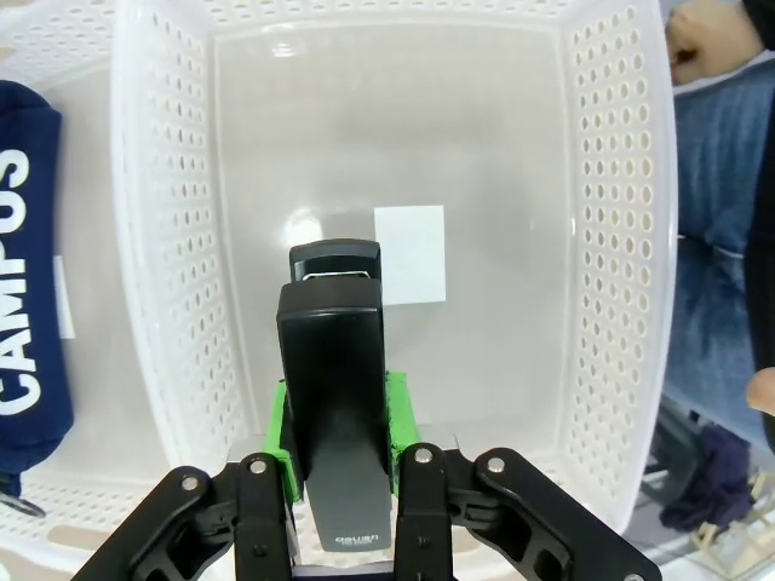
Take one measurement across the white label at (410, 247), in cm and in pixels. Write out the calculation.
Actual size ≈ 4.9 cm
Endpoints: (408, 208), (413, 303)
Size in the image = √((413 − 408)² + (303 − 208)²) = 95 px
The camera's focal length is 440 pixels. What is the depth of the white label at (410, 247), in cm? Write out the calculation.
Distance = focal length × actual size / size in the image = 440 × 4.9 / 95 = 22.7 cm
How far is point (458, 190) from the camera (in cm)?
21.5
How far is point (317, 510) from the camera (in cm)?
13.5
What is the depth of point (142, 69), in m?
0.128
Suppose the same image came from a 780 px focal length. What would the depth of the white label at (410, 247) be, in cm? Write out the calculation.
Distance = focal length × actual size / size in the image = 780 × 4.9 / 95 = 40.2 cm
